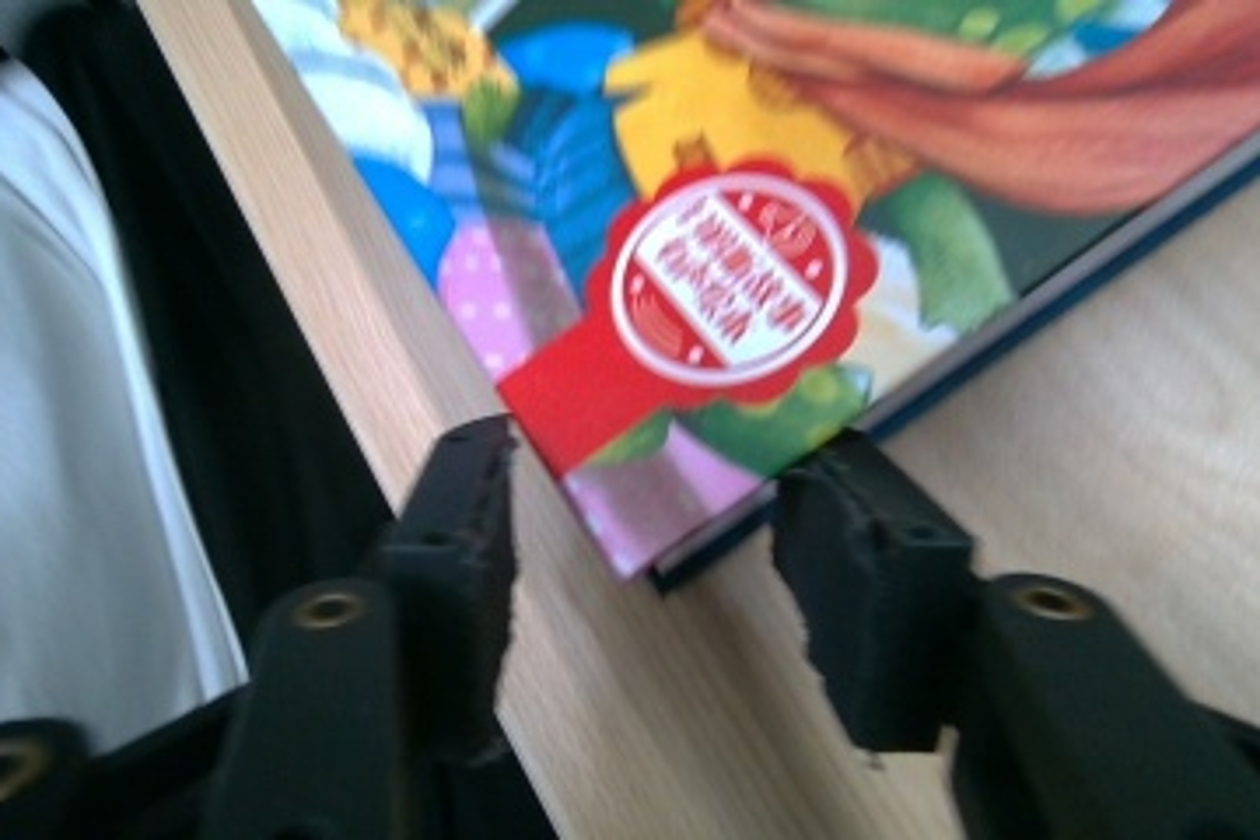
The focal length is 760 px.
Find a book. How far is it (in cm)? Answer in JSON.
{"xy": [740, 204], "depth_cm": 10.9}
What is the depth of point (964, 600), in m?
0.066
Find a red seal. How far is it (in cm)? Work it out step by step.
Location: (729, 278)
Endpoints: (524, 422), (850, 204)
Apparent span = √((850 − 524)² + (422 − 204)²) = 392 px
Actual span ≈ 5.4 cm
Distance from the camera = focal length × actual span ÷ apparent span = 760 × 5.4 ÷ 392 = 10.5 cm
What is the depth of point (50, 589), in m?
0.191
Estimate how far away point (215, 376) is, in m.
0.229
